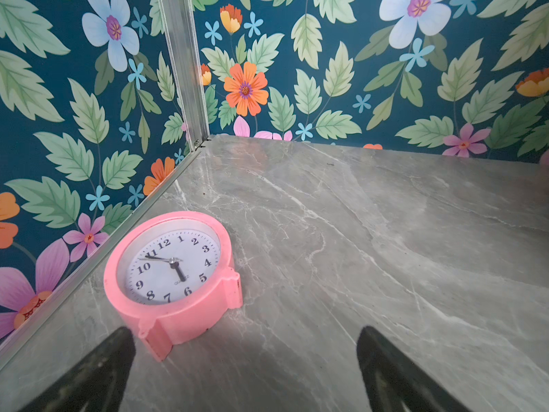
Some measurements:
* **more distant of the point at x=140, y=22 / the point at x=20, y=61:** The point at x=140, y=22
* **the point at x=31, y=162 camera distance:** 21.3 cm
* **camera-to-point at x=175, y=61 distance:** 40.1 cm
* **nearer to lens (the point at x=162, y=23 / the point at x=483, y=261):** The point at x=483, y=261
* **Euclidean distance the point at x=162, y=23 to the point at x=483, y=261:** 52.6 cm
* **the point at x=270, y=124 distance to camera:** 45.4 cm
